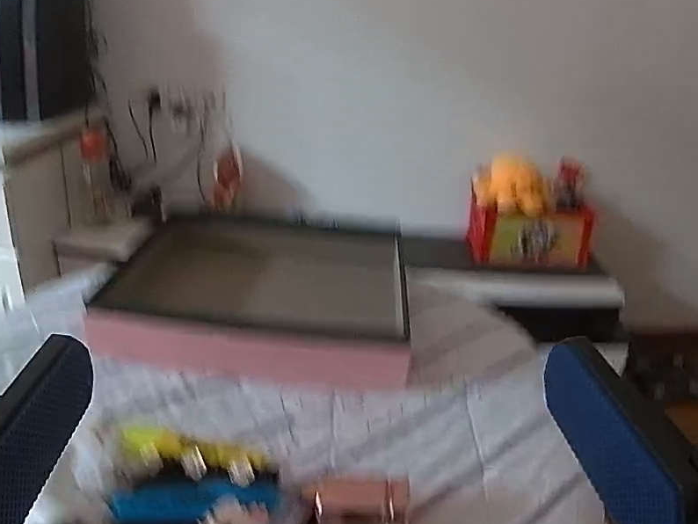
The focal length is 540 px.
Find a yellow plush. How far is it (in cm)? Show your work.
Location: (512, 183)
Opposite edges: (507, 212), (515, 155)
Size in the image = √((515 - 507)² + (212 - 155)²) = 58 px
Physical size ≈ 14.8 cm
Depth = focal length · physical size / size in the image = 540 · 14.8 / 58 = 137.8 cm
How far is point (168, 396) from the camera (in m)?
0.41
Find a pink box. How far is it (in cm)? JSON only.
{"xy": [254, 298], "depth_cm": 56.1}
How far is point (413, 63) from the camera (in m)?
1.47
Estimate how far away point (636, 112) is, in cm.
142.7
